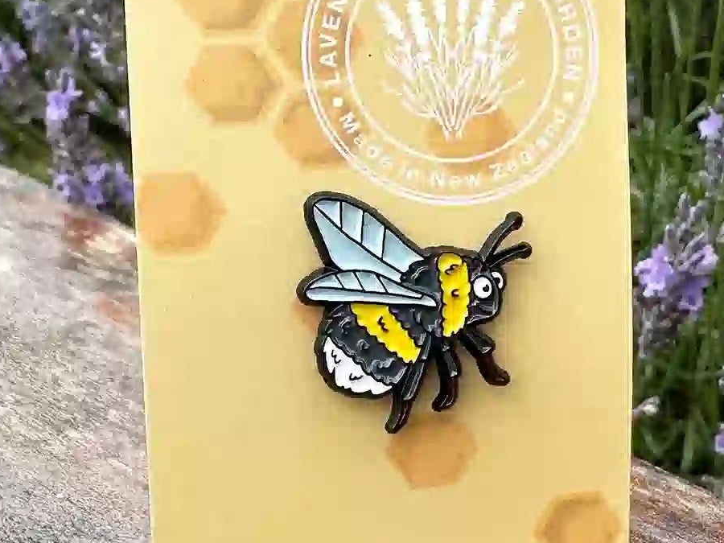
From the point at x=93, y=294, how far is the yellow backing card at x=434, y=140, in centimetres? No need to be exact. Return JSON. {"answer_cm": 9}
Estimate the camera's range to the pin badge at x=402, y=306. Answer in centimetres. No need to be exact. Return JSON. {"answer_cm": 20}
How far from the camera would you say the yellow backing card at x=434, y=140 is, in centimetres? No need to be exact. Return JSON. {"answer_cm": 20}
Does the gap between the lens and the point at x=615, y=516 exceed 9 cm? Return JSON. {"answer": true}
